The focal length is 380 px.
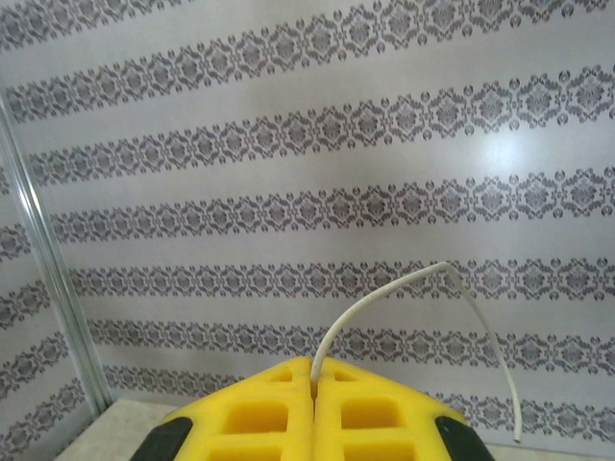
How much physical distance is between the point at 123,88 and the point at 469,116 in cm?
60.8

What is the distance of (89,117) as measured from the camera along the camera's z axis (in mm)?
740

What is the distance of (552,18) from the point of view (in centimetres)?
48.5

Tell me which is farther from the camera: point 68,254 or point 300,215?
point 68,254

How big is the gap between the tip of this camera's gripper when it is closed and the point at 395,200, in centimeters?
55.4

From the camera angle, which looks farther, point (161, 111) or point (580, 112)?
point (161, 111)

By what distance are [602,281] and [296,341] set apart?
0.529m

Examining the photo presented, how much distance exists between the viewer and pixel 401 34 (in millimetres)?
544

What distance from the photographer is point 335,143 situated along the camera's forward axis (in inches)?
24.45

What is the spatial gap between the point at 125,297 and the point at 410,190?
674 millimetres

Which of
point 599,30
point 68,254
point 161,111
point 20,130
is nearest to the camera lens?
point 599,30

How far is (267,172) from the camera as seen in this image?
672mm

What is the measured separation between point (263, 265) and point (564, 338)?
0.528 m

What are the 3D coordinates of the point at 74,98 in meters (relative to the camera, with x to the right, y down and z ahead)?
(-0.459, -0.268, 0.735)

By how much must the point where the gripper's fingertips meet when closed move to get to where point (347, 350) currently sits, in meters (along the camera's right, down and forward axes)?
(0.077, 0.190, 0.643)

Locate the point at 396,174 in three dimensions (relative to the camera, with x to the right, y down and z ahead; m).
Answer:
(0.142, -0.097, 0.607)

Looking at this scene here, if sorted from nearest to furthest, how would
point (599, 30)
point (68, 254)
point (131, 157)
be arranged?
point (599, 30), point (131, 157), point (68, 254)

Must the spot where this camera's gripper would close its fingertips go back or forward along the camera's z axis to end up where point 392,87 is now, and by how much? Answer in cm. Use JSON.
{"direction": "forward", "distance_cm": 47.6}

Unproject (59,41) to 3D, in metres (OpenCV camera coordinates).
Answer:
(-0.470, -0.365, 0.707)

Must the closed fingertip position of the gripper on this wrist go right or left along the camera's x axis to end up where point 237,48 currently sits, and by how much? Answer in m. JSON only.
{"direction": "left", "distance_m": 0.116}

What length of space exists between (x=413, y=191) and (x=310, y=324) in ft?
1.065

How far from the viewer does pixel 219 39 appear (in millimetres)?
623

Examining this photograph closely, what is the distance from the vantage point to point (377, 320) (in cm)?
69.8

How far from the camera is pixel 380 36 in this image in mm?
553

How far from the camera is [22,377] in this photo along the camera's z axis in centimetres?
81.4

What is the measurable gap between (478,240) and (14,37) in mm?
939
